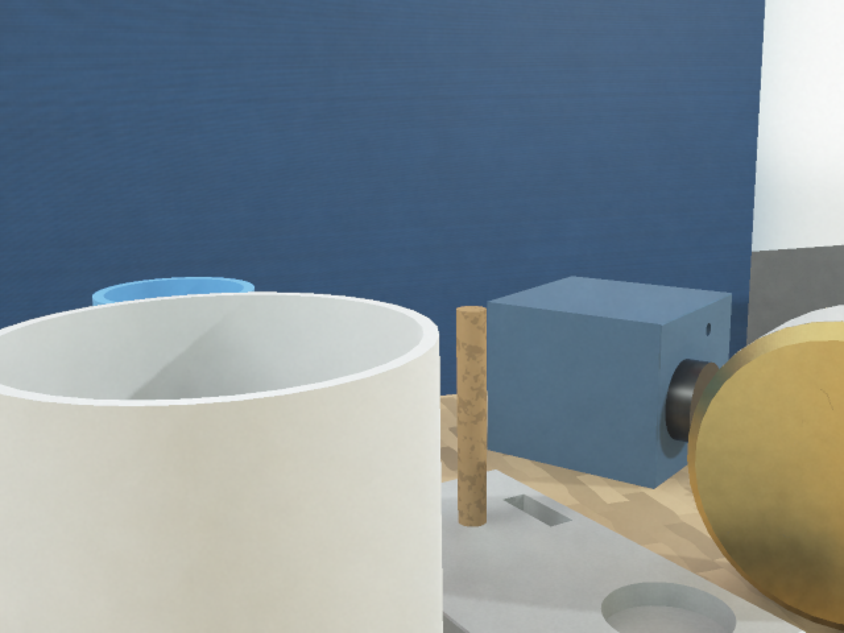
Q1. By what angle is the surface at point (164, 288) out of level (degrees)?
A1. 87 degrees

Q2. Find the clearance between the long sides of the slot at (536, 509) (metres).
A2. 0.009 m

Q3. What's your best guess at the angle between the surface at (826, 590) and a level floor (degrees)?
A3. 90 degrees

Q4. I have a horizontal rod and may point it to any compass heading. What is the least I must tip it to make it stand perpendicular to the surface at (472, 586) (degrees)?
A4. 90 degrees

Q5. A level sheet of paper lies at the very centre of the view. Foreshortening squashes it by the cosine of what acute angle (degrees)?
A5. 78 degrees

